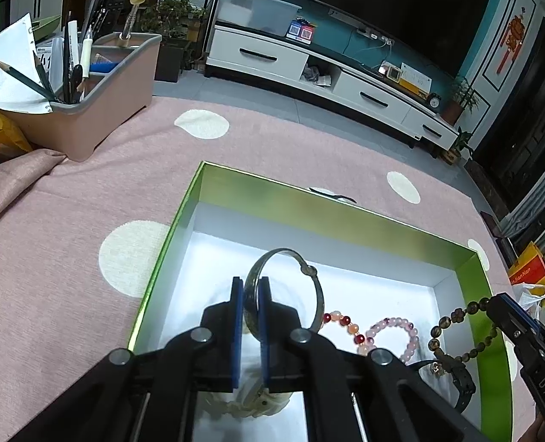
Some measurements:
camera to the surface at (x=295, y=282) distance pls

Approx. 20.8 centimeters

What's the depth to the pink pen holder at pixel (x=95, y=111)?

Approx. 20.0 centimeters

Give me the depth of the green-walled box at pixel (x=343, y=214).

Approx. 18.2 centimeters

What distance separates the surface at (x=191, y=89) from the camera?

Approx. 132.7 centimeters

